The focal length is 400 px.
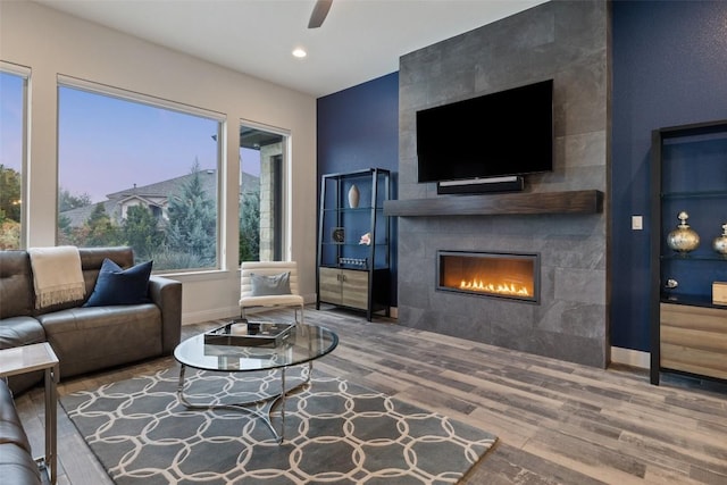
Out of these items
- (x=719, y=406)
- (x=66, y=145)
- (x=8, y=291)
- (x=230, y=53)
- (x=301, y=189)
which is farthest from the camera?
(x=301, y=189)

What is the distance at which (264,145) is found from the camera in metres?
5.40

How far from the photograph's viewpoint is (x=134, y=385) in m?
2.75

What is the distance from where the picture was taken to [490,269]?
405 centimetres

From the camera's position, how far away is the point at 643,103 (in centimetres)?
313

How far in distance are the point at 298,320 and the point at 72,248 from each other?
2.31 m

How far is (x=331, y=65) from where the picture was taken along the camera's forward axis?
15.4ft

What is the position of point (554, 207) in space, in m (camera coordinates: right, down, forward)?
(1.57, -0.29, 3.25)

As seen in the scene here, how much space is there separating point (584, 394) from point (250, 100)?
15.5 ft

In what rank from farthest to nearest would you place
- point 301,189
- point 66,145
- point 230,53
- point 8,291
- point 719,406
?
point 301,189 > point 230,53 > point 66,145 > point 8,291 > point 719,406

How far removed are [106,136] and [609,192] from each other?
474 cm

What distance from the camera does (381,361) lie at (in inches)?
129

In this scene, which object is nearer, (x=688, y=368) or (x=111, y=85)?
(x=688, y=368)

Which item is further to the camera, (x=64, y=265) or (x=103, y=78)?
(x=103, y=78)

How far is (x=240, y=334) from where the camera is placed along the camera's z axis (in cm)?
259

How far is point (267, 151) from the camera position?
5.45 meters

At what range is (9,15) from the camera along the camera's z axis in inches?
129

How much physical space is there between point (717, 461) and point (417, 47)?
409 cm

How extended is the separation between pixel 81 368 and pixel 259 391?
1.36 meters

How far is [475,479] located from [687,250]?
2321 millimetres

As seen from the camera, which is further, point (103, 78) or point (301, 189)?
point (301, 189)

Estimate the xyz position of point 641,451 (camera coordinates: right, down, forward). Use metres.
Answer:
(1.39, 1.04, 1.97)

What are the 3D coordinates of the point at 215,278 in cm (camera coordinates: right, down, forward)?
(-177, 43, 472)
